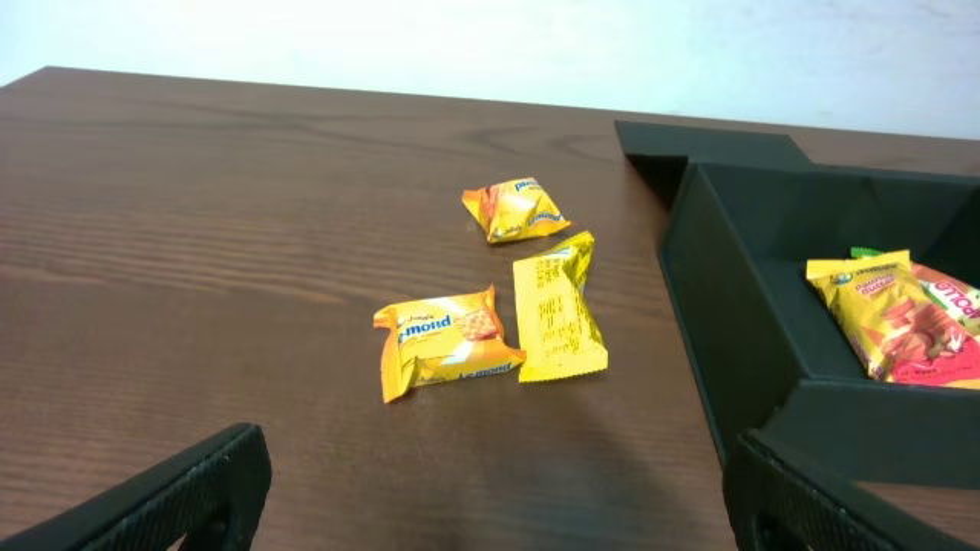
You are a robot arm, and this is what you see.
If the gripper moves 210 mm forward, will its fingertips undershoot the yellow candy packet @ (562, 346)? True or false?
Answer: False
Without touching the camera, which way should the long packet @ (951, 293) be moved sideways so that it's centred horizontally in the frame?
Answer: left
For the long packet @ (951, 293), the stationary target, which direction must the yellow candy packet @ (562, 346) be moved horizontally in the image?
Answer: right
